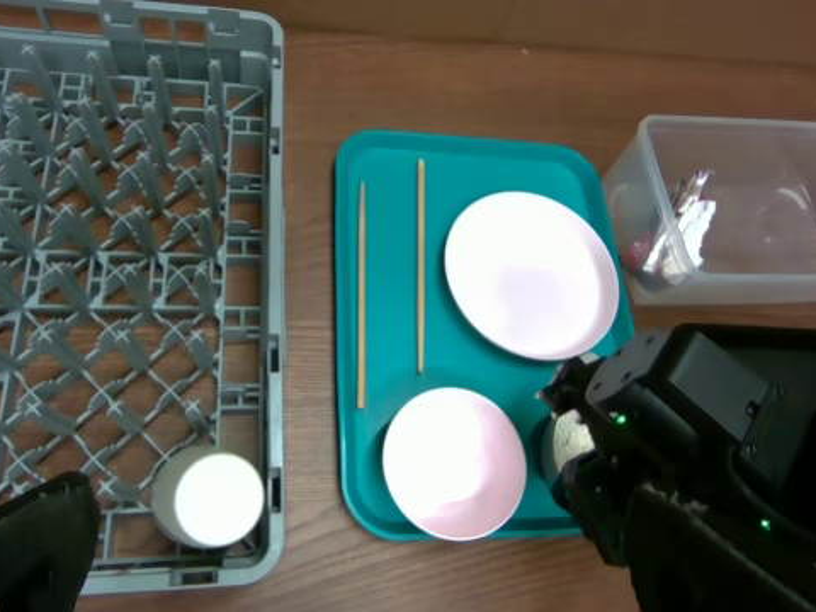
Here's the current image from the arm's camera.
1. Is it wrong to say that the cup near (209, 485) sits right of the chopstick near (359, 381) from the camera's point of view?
Yes.
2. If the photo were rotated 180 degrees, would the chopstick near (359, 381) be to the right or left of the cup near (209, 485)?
Left.
